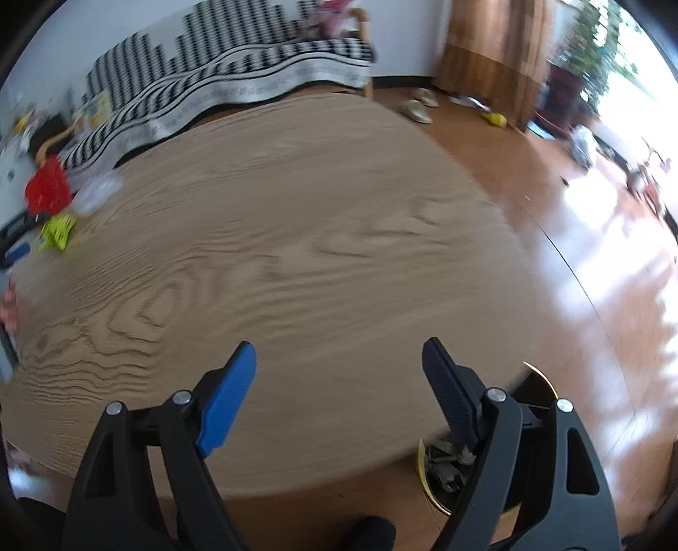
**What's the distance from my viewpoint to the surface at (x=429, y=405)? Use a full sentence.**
The distance between the lens and the surface at (x=429, y=405) is 12.9 cm.

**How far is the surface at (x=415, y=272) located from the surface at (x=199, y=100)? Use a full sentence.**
Between the surface at (x=415, y=272) and the surface at (x=199, y=100), the distance is 102.0 cm.

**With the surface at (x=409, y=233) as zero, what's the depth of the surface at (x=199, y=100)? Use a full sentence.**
The extra depth of the surface at (x=199, y=100) over the surface at (x=409, y=233) is 50.1 cm.

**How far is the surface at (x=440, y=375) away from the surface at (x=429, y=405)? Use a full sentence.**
The vector from the surface at (x=440, y=375) to the surface at (x=429, y=405) has a length of 5.4 cm.

